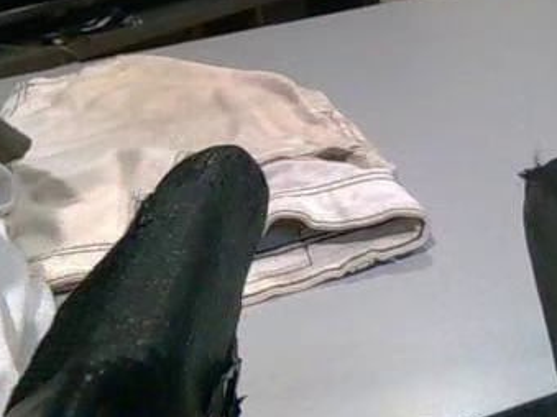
far object pixel (235,89) vs pixel (13,183) = Pixel (235,89).
depth of pixel (197,255) = 7.4 centimeters.
depth at pixel (97,240) = 34.5 centimeters.
